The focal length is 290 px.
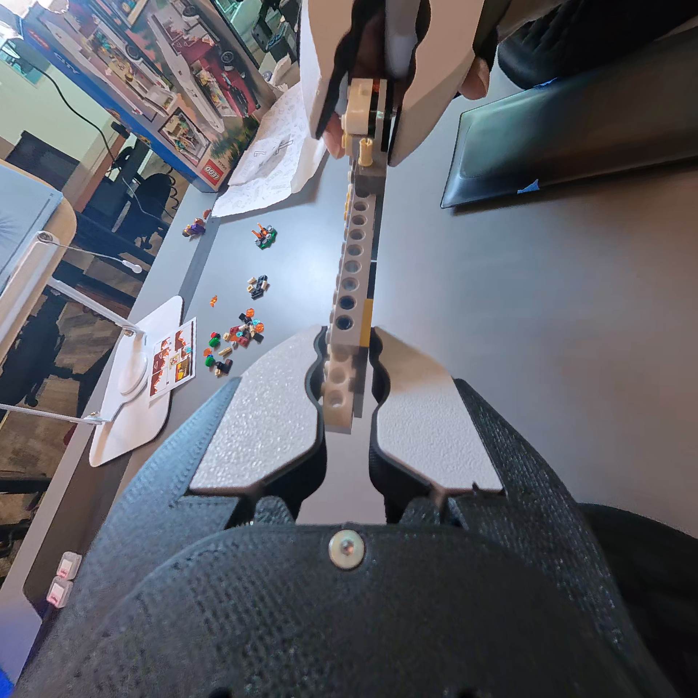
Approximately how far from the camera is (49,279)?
0.32m

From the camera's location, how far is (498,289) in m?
0.21

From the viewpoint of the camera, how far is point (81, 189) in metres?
1.36

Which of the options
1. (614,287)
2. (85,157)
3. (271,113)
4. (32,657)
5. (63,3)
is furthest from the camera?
(85,157)

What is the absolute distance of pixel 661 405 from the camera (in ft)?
0.47

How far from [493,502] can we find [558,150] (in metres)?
0.26

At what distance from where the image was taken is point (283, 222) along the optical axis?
386 mm

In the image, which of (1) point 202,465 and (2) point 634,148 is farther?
(2) point 634,148

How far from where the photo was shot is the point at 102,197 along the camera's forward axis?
58.00 inches

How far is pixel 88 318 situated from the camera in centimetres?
297.7

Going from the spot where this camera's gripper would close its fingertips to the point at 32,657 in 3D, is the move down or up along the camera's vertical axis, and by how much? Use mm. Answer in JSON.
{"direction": "down", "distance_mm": 336}

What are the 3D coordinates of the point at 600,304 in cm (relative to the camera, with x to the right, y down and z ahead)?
(14.8, -2.6, 17.3)

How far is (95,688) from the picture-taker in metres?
0.04

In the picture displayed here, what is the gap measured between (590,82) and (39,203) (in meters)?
0.52

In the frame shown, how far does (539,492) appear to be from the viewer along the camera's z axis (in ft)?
0.21

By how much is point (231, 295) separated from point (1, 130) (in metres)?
4.83

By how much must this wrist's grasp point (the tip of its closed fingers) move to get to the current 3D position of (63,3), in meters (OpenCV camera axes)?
(-0.347, -0.410, 0.211)

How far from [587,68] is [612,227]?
15.1cm

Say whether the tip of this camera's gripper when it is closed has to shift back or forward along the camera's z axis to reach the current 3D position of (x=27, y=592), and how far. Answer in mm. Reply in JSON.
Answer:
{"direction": "forward", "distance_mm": 218}

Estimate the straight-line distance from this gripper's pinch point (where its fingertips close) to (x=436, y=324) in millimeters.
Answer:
103

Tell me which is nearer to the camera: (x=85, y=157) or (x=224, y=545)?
(x=224, y=545)

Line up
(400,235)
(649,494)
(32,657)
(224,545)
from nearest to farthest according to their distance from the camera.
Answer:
(224,545), (649,494), (400,235), (32,657)

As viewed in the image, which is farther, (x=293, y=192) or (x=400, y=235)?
(x=293, y=192)

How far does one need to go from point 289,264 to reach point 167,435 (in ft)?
0.80

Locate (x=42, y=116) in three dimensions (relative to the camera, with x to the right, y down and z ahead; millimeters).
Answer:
(-3400, -2574, 3247)

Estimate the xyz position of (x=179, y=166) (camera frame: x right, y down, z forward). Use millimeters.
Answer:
(-299, -321, 516)

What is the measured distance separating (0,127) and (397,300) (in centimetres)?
507.7
